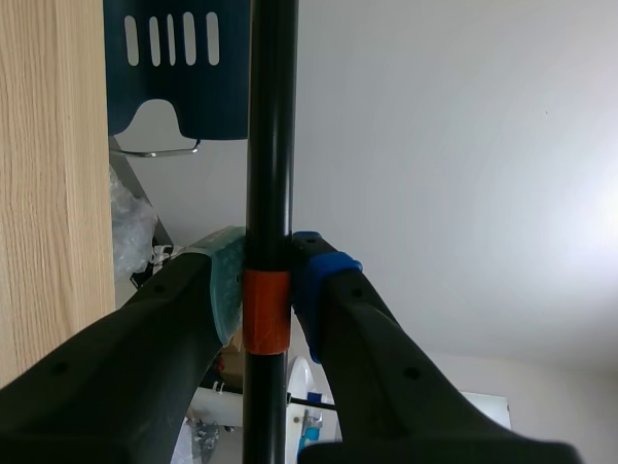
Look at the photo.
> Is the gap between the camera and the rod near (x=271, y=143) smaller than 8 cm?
No
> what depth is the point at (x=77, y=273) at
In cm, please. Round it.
Around 46 cm
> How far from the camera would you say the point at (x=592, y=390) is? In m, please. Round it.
Around 2.03 m
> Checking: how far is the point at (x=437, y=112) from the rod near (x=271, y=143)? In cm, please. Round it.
Around 113 cm
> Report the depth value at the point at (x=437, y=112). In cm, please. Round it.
Around 113 cm
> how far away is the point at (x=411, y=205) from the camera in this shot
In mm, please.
Around 1407 mm
